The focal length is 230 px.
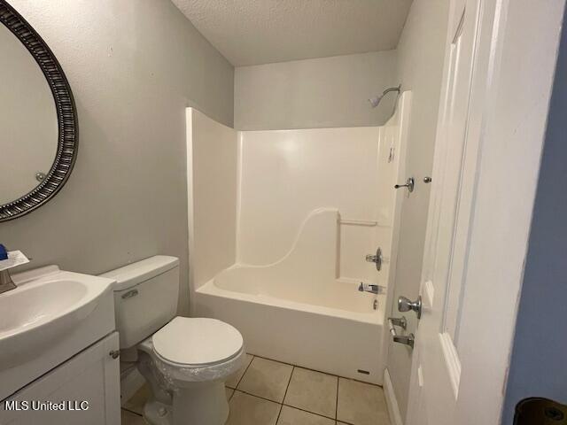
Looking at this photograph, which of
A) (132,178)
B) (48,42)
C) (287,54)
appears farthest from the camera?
(287,54)

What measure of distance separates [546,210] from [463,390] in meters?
0.26

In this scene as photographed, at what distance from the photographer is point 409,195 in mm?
1226

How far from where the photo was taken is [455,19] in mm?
558

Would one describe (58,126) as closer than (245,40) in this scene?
Yes

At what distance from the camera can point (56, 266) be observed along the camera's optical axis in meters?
0.92

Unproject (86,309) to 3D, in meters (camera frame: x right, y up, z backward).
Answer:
(-0.60, -0.30, -0.71)

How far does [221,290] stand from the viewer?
68.1 inches

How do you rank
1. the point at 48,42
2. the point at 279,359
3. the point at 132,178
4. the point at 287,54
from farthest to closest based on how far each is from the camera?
the point at 287,54 → the point at 279,359 → the point at 132,178 → the point at 48,42

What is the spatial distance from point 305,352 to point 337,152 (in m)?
1.58

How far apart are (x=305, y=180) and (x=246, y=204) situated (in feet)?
2.04

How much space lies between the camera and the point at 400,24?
5.16ft

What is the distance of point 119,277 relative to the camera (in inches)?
42.1

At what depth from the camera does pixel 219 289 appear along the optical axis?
178 cm

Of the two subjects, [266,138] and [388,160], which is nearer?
[388,160]

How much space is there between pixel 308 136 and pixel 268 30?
826mm

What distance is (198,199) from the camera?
1699 millimetres

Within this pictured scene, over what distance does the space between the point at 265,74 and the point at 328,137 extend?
2.78 ft

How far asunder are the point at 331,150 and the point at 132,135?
1484 mm

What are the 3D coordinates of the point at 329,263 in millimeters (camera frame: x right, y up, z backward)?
(407, -455, -2066)

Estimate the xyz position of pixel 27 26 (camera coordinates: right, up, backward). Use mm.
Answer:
(-902, 658, -816)

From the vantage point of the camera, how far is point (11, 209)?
802mm
